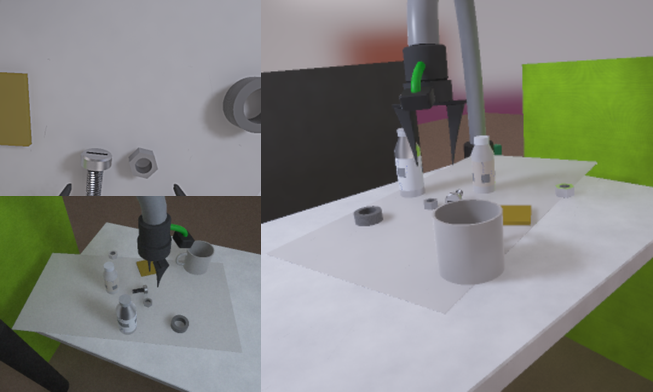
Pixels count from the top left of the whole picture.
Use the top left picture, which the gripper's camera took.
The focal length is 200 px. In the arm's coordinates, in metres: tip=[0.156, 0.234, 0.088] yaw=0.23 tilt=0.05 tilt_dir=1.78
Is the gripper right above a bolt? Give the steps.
Bolt: at (95, 163)
Going straight down, the gripper lands at: (122, 139)
Offset right in the image ~ -0.025 m
Offset up in the image ~ -0.013 m
Image right, in the arm's axes = (cos(yaw), sin(yaw)) = (cos(0.23), sin(0.23)) = (0.974, 0.228)
Image up, in the arm's axes = (-sin(yaw), cos(yaw)) = (-0.228, 0.974)
Move = offset right * image right + offset up * image up = -0.025 * (0.974, 0.228) + (-0.013) * (-0.228, 0.974) = (-0.021, -0.018) m
Target = tip + move = (0.156, 0.234) + (-0.021, -0.018) = (0.135, 0.216) m
Distance to move = sqrt((-0.021)**2 + (-0.018)**2) = 0.028 m
Lined up (within 0.02 m)? 0.028 >= 0.02, so no
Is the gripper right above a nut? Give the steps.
Nut: at (146, 169)
Going straight down, the gripper lands at: (122, 139)
Offset right in the image ~ 0.025 m
Offset up in the image ~ -0.030 m
Image right, in the arm's axes = (cos(yaw), sin(yaw)) = (cos(0.23), sin(0.23)) = (0.974, 0.228)
Image up, in the arm's axes = (-sin(yaw), cos(yaw)) = (-0.228, 0.974)
Move = offset right * image right + offset up * image up = 0.025 * (0.974, 0.228) + (-0.030) * (-0.228, 0.974) = (0.031, -0.024) m
Target = tip + move = (0.156, 0.234) + (0.031, -0.024) = (0.187, 0.210) m
Distance to move = sqrt(0.031**2 + (-0.024)**2) = 0.039 m
Lined up (within 0.02 m)? 0.039 >= 0.02, so no
